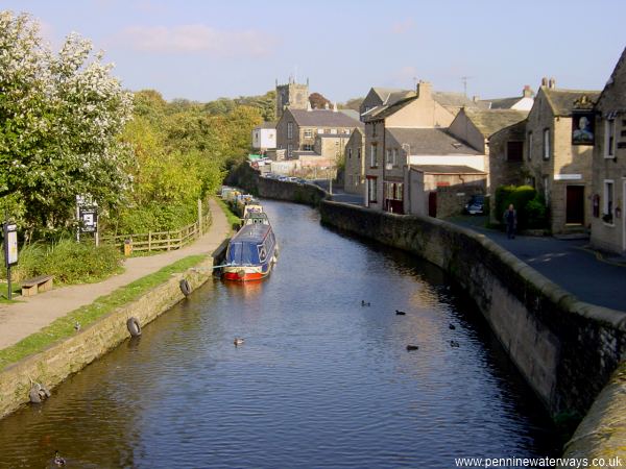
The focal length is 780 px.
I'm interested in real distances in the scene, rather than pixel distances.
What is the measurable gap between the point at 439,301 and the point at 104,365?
55.4 feet

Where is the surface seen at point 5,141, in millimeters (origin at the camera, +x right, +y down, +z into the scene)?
(-12104, -3678, 30859)

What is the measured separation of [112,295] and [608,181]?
71.0 ft

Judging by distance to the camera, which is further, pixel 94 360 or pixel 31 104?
pixel 31 104

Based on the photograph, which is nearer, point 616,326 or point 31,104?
point 616,326

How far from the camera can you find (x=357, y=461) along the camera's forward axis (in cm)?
1778

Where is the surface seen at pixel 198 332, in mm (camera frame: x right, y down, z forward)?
(-4325, 3733, 29656)

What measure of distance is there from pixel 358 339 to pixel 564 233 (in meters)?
17.6

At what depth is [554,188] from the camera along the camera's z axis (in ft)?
139

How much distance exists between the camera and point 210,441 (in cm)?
1898

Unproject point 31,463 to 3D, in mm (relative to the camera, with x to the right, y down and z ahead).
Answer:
(-6242, 5084, 17391)

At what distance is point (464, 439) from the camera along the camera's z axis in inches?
754

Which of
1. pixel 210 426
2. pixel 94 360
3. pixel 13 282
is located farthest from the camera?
pixel 13 282

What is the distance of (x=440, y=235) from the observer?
154 feet

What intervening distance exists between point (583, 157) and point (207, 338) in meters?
24.1

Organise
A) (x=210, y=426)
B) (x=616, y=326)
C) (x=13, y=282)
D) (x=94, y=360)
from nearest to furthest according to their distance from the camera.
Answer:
(x=616, y=326) < (x=210, y=426) < (x=94, y=360) < (x=13, y=282)

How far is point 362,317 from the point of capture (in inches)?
1291

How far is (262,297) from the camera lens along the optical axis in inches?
1458

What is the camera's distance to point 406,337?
2936 centimetres

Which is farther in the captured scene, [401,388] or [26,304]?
[26,304]

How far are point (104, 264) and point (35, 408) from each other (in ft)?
48.3

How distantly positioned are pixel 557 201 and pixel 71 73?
2548cm

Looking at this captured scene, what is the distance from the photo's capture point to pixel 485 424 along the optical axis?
20.2 meters
